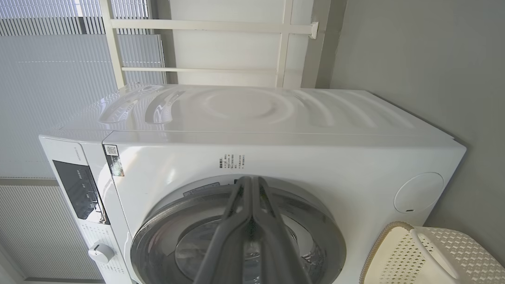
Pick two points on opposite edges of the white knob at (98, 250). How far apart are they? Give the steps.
Actual span ≈ 5.2 cm
Endpoints: (92, 245), (109, 260)
Span in the image = √((109 − 92)² + (260 − 245)²) = 23 px
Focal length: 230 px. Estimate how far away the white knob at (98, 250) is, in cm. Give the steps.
Distance from the camera = focal length × actual span ÷ span in the image = 230 × 5.2 ÷ 23 = 52.0 cm
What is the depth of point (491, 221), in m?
0.358
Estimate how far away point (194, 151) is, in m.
0.375
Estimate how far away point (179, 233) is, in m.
0.442
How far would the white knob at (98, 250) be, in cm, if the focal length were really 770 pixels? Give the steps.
Distance from the camera = focal length × actual span ÷ span in the image = 770 × 5.2 ÷ 23 = 174.1 cm
